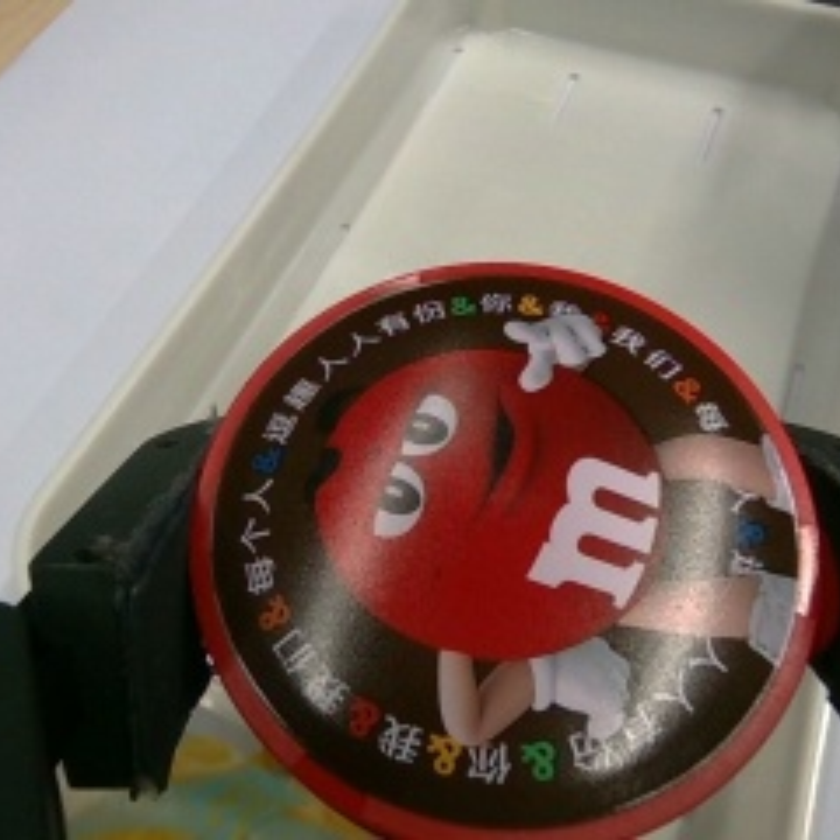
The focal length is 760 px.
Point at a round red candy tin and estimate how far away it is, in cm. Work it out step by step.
Pixel: (505, 551)
Edges: (194, 549), (813, 549)
Size in pixels = 813 - 194 = 619 px
Actual size ~ 5.9 cm
Distance from the camera = focal length * actual size / size in pixels = 760 * 5.9 / 619 = 7.2 cm
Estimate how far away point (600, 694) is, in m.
0.066
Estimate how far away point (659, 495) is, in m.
0.074
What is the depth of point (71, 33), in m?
0.386
